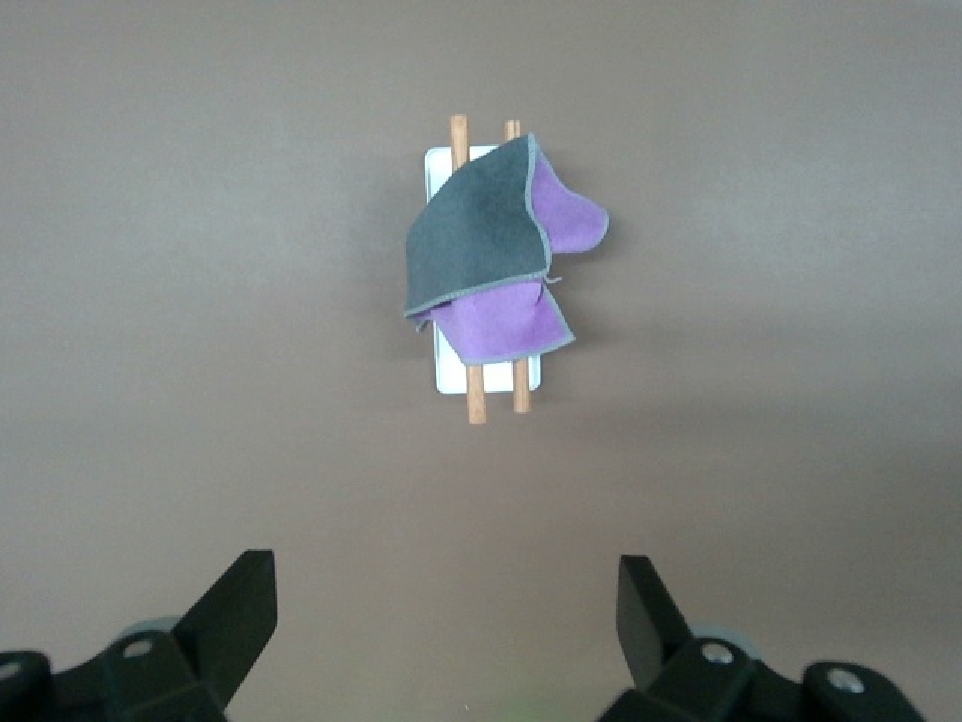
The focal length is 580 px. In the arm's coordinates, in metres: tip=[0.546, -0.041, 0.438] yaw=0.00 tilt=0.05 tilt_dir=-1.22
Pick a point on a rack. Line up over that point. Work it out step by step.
Rack: at (444, 370)
Where the gripper would land: (467, 392)
Offset right in the image ≈ -0.025 m
Offset up in the image ≈ 0.004 m
Image right, in the arm's axes = (cos(yaw), sin(yaw)) = (cos(0.00), sin(0.00)) = (1.000, 0.000)
Image up, in the arm's axes = (-sin(yaw), cos(yaw)) = (0.000, 1.000)
Move = offset right · image right + offset up · image up = -0.025 · (1.000, 0.000) + 0.004 · (0.000, 1.000) = (-0.025, 0.004) m
New position = tip + move = (0.546, -0.041) + (-0.025, 0.004) = (0.521, -0.037) m
Length of the move = √((-0.025)² + 0.004²) = 0.025 m
Already lined up (within 0.02 m)? 0.025 ≥ 0.02, so no
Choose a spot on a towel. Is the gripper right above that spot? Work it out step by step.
Towel: at (490, 248)
Where the gripper would land: (467, 392)
Offset right in the image ≈ 0.021 m
Offset up in the image ≈ 0.115 m
Image right, in the arm's axes = (cos(yaw), sin(yaw)) = (cos(0.00), sin(0.00)) = (1.000, 0.000)
Image up, in the arm's axes = (-sin(yaw), cos(yaw)) = (0.000, 1.000)
Move = offset right · image right + offset up · image up = 0.021 · (1.000, 0.000) + 0.115 · (0.000, 1.000) = (0.021, 0.115) m
New position = tip + move = (0.546, -0.041) + (0.021, 0.115) = (0.567, 0.074) m
Length of the move = √(0.021² + 0.115²) = 0.117 m
Lined up (within 0.02 m)? 0.117 ≥ 0.02, so no
